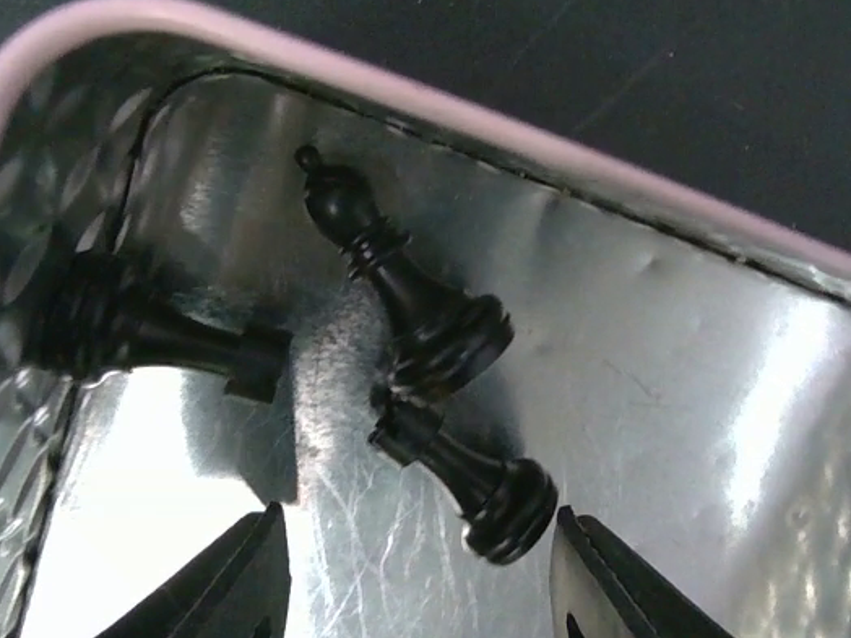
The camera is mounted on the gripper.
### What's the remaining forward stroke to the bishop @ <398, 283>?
That'd be 0.8cm.

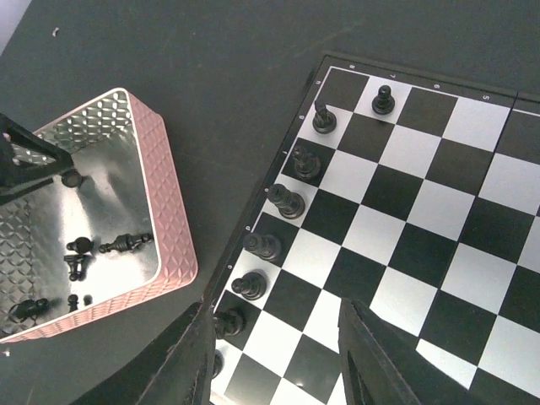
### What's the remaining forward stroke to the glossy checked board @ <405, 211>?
That'd be 12.2cm.

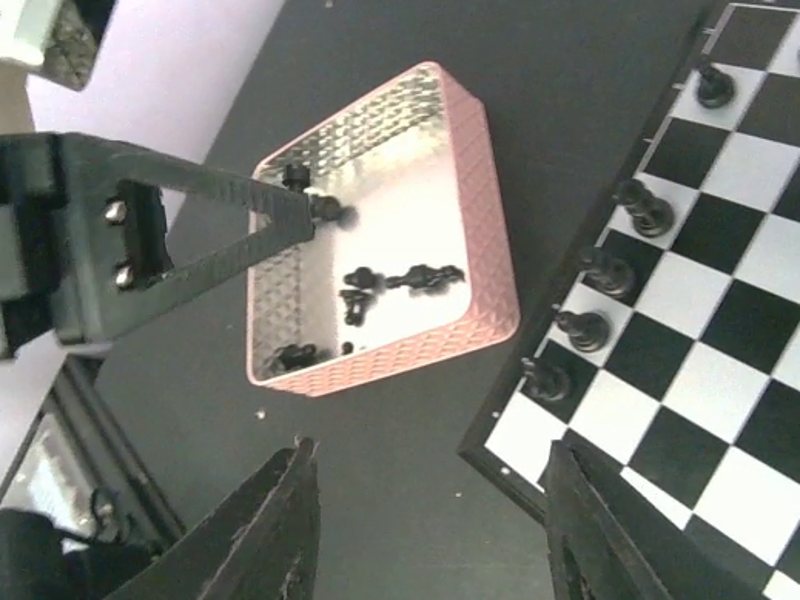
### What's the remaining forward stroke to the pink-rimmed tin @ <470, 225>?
That'd be 22.9cm.

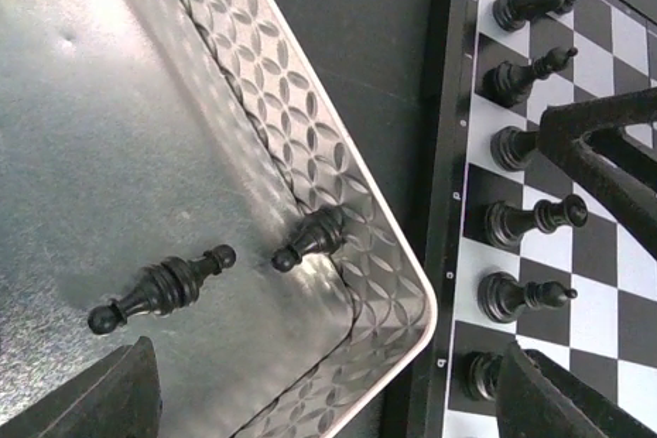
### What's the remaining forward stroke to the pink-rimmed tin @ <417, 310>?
That'd be 6.1cm.

